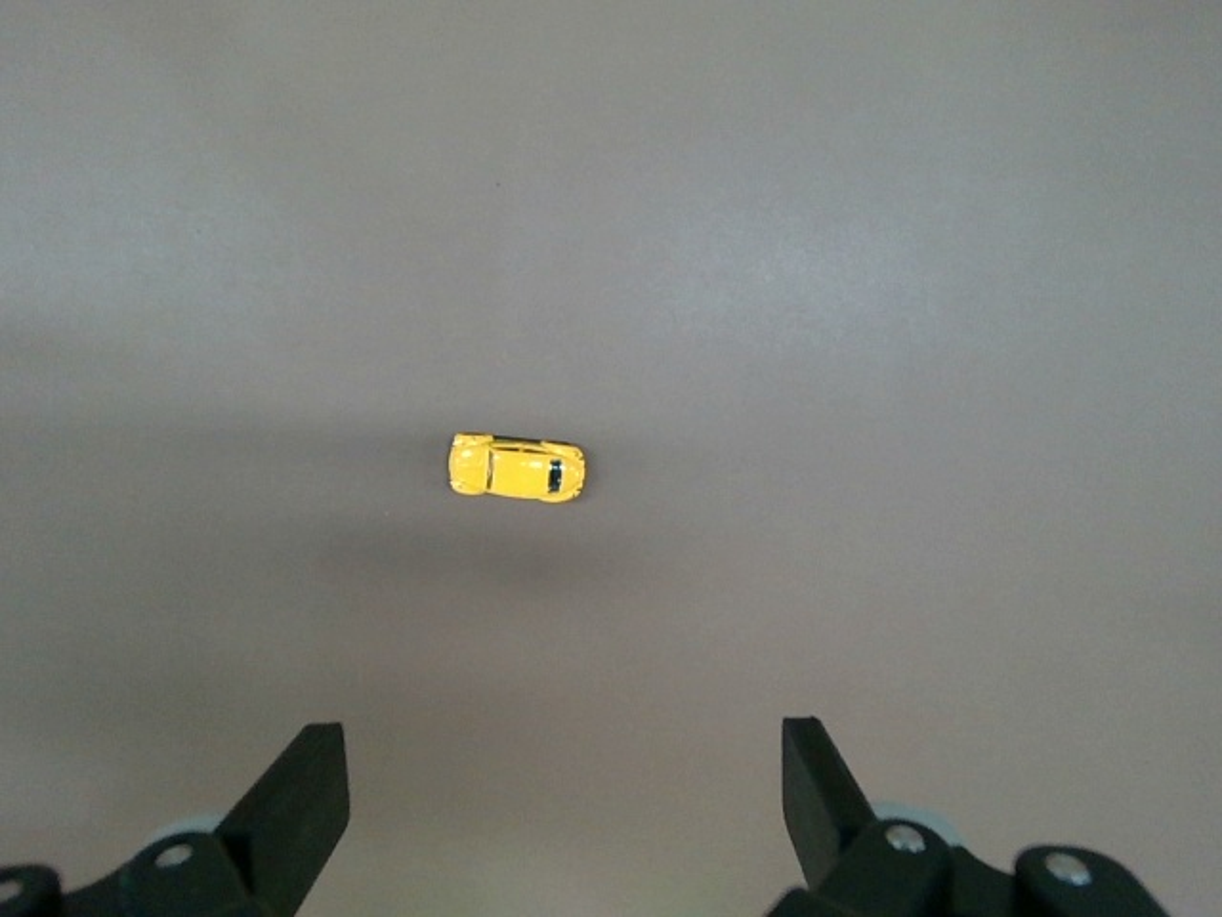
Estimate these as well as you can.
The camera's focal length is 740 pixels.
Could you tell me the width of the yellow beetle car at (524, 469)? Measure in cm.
Around 4.4 centimetres, I'd say.
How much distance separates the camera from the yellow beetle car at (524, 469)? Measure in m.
Roughly 0.554 metres.
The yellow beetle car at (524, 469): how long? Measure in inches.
My estimate is 4.1 inches.
